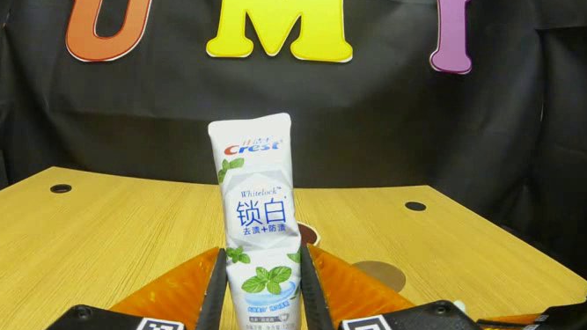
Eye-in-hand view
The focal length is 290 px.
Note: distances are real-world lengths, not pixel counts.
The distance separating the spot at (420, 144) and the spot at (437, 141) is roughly 5.7 cm.
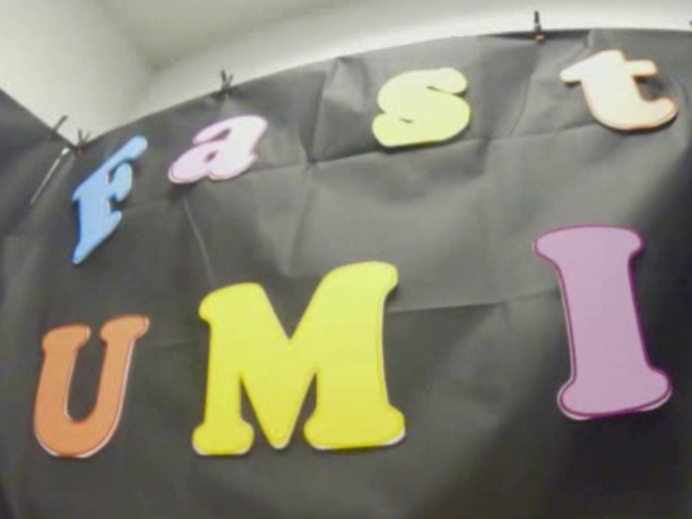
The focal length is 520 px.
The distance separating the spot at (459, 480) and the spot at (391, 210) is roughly 52.9 cm.
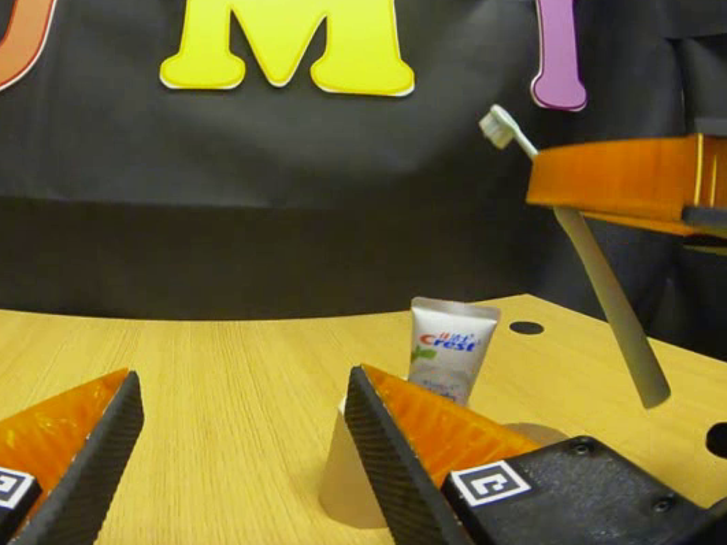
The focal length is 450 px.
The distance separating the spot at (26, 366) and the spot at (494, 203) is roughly 67.0 cm.
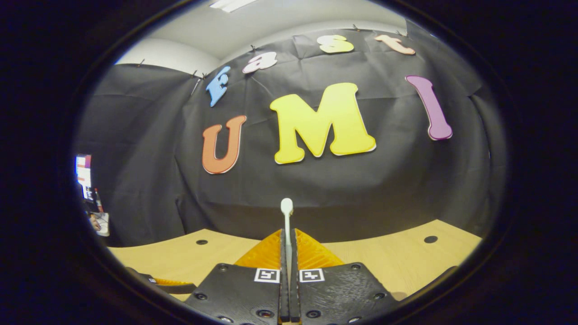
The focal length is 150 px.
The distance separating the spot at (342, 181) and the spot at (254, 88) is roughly 66.2 cm.
